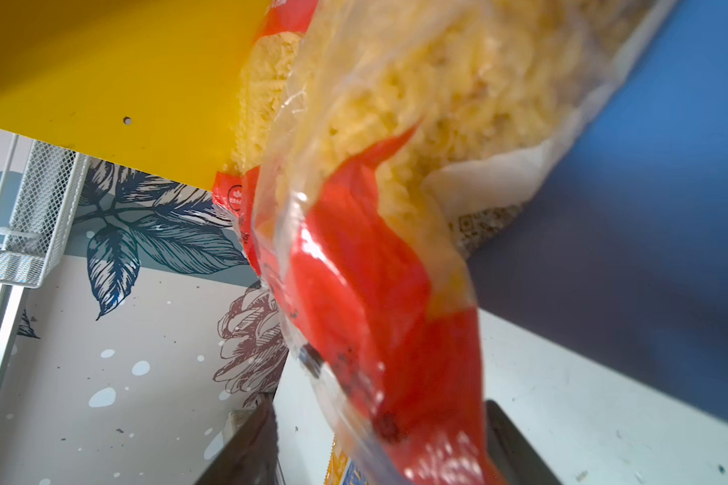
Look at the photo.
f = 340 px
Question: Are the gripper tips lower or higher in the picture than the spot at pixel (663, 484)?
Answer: higher

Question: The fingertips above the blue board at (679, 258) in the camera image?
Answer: no

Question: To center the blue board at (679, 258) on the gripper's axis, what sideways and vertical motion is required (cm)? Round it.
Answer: right 6, then up 5

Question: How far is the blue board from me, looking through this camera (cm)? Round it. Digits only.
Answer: 7

